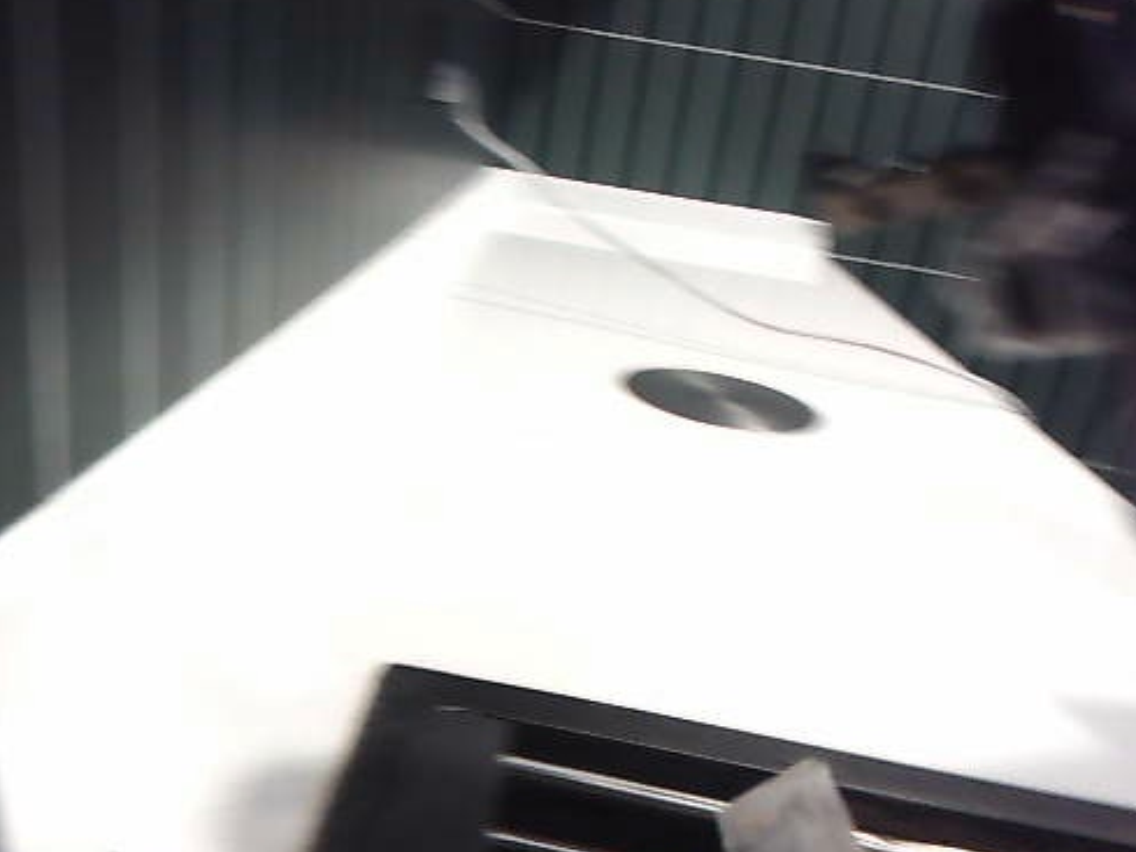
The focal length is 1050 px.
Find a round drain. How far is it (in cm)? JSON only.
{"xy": [723, 400], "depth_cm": 89.1}
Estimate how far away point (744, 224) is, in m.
1.897
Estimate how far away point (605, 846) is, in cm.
38.8
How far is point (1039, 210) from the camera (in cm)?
12.2
